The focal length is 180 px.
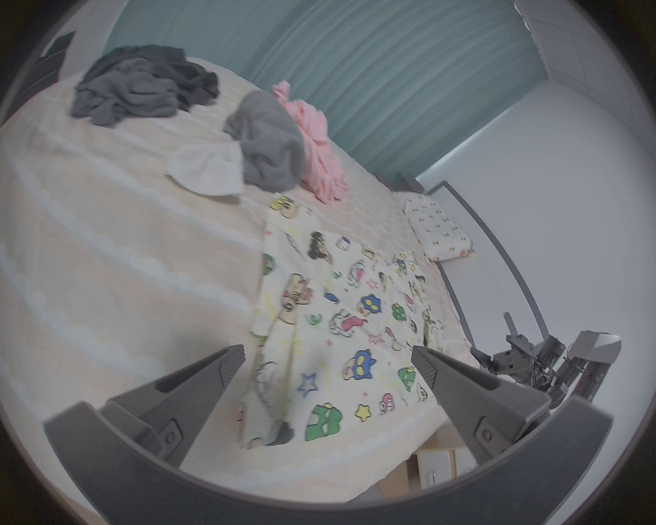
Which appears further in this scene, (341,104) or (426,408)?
(341,104)

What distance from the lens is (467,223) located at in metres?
1.065

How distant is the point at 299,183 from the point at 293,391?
0.376 meters

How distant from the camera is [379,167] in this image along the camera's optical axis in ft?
5.015

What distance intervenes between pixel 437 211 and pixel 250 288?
1448mm

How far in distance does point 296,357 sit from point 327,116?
61.78 inches

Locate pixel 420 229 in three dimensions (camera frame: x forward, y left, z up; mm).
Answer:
(1047, -599, 208)

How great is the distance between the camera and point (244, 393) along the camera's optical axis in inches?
4.64

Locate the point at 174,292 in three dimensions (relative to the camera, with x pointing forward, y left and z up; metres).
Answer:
(0.122, 0.130, -0.025)

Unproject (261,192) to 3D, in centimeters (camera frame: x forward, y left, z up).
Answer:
(26.8, 10.6, 11.3)

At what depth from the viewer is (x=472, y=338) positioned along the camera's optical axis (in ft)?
2.615

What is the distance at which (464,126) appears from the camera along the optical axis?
112.3 cm

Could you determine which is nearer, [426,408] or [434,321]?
[426,408]

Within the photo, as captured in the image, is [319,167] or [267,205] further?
[319,167]

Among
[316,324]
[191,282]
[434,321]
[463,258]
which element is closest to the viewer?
[191,282]

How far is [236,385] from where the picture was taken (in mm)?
118

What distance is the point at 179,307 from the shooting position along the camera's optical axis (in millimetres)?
119

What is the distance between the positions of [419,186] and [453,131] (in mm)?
651

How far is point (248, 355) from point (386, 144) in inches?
68.90

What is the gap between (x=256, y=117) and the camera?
208 mm

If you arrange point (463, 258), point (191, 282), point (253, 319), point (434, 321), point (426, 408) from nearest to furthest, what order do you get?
1. point (191, 282)
2. point (253, 319)
3. point (426, 408)
4. point (434, 321)
5. point (463, 258)

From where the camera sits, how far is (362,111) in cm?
111.2

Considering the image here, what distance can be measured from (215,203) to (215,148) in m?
0.106
